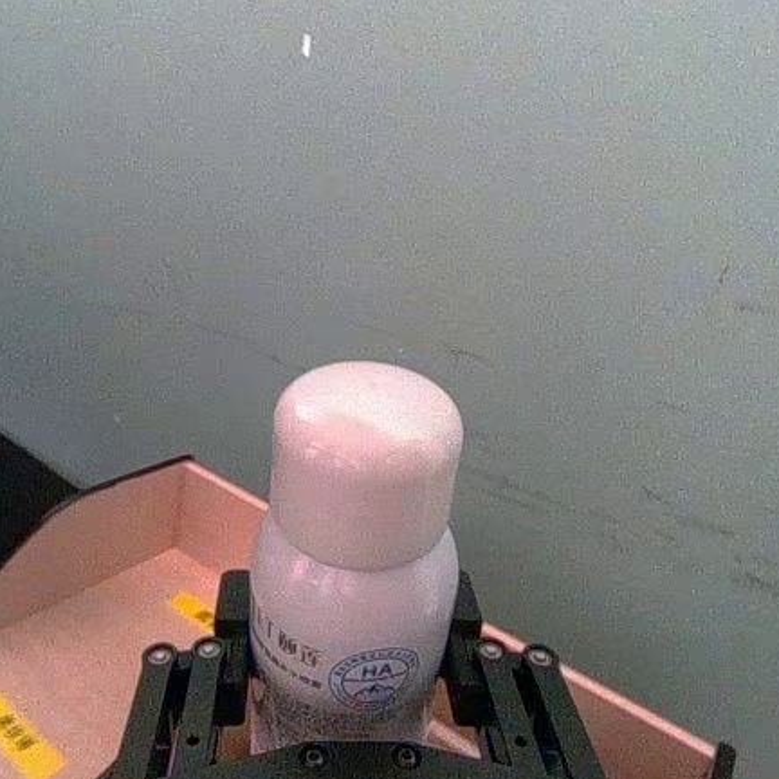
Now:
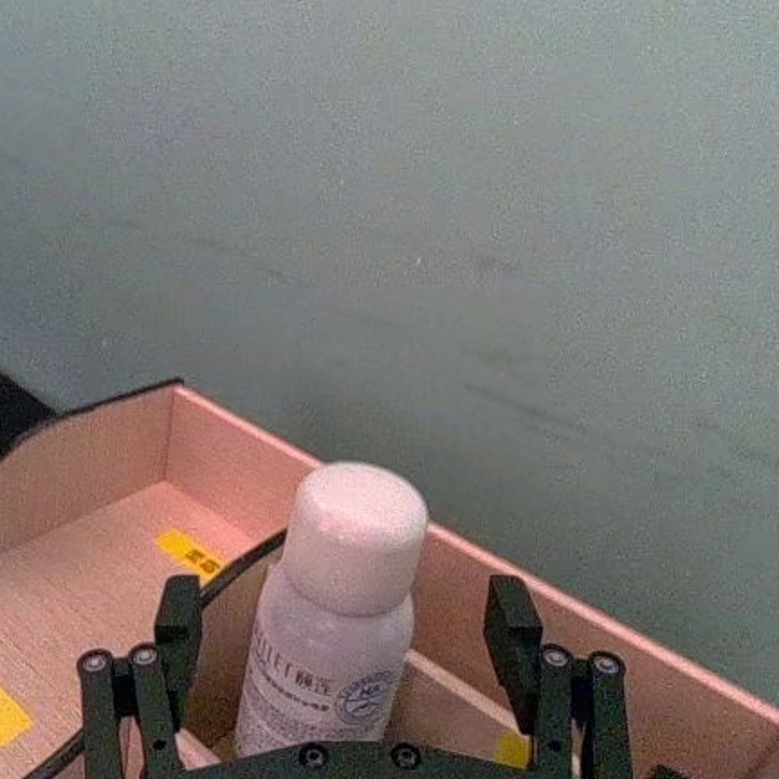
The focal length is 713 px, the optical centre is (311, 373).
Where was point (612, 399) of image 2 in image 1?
[569, 472]
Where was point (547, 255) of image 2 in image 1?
[509, 347]
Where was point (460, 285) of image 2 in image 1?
[437, 372]
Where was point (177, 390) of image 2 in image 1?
[188, 466]
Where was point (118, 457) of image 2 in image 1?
[134, 526]
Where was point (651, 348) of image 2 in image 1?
[600, 428]
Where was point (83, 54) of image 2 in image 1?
[103, 163]
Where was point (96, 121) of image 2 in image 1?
[113, 221]
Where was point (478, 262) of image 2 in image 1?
[451, 352]
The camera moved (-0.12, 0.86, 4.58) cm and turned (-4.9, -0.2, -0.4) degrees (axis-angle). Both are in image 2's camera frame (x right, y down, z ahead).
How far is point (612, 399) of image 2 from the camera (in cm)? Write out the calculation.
In image 1: (569, 472)
Lens distortion: small
Corrected for the turn = (569, 472) rotated by (4.9, 0.2, 0.4) degrees = (569, 412)
Shift in x = 569 - 612 = -43 px
Pixels from centre = 569 - 311 = 258 px
Depth = (focal length * move right - pixels from centre * move ahead) / shift = (713 * (-0.12) - 258 * 4.58) / (-43) = (-85.56 - 1181.64) / (-43) = -1267.2 / (-43) = 29.5 cm
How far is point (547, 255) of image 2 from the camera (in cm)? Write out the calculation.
In image 1: (509, 347)
Lens distortion: small
Corrected for the turn = (509, 347) rotated by (4.9, 0.2, 0.4) degrees = (513, 287)
Shift in x = 513 - 547 = -34 px
Pixels from centre = 513 - 311 = 202 px
Depth = (focal length * move right - pixels from centre * move ahead) / shift = (713 * (-0.12) - 202 * 4.58) / (-34) = (-85.56 - 925.16) / (-34) = -1010.72 / (-34) = 29.7 cm
